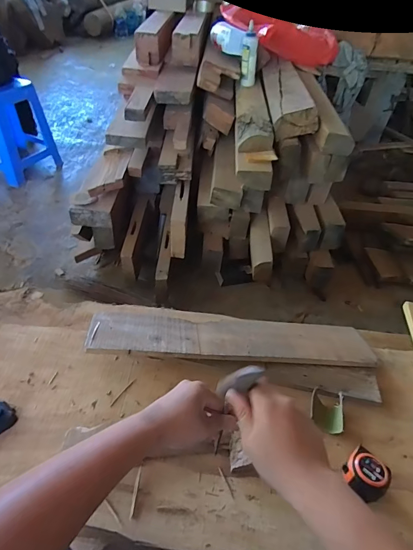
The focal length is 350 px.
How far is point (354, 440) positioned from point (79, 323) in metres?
0.638

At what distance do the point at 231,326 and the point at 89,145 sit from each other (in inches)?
71.33

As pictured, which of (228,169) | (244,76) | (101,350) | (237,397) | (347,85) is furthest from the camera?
(347,85)

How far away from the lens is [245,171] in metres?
1.114

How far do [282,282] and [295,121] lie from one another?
23.30 inches

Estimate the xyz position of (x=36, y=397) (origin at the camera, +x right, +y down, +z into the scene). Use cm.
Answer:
(-30.6, 22.0, 62.4)

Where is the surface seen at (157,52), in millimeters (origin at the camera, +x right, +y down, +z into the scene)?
(-187, -855, 1331)

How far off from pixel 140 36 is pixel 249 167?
0.714 metres

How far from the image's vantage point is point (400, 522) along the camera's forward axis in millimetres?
521

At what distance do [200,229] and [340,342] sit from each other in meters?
0.728

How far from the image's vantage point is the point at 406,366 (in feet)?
2.472

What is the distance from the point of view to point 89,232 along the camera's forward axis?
1349 mm

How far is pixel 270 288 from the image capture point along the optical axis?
55.38 inches

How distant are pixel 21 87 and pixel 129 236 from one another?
0.955 metres

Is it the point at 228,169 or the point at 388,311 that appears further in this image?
the point at 388,311

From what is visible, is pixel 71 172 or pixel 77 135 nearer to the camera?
pixel 71 172

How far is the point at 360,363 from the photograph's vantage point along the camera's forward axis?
0.712m

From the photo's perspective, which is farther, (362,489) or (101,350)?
(101,350)

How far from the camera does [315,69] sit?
1.463 meters

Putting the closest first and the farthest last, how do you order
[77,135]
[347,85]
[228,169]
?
[228,169] → [347,85] → [77,135]

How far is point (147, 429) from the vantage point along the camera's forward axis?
0.402m

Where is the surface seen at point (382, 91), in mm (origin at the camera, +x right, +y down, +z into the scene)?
(985, -1029, 1940)

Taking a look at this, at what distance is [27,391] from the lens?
63.2 centimetres
